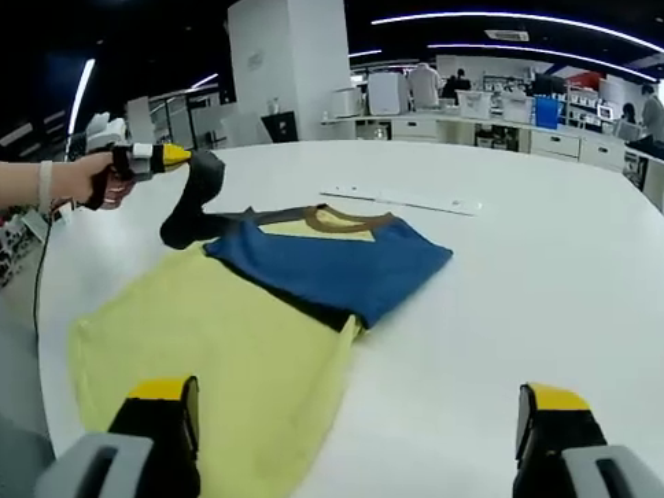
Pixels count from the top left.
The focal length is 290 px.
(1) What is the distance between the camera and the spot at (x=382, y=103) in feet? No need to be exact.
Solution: 7
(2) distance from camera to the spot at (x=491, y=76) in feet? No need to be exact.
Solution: 15
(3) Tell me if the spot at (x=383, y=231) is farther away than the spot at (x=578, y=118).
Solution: no
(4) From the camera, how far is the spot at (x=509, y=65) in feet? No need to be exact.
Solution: 14
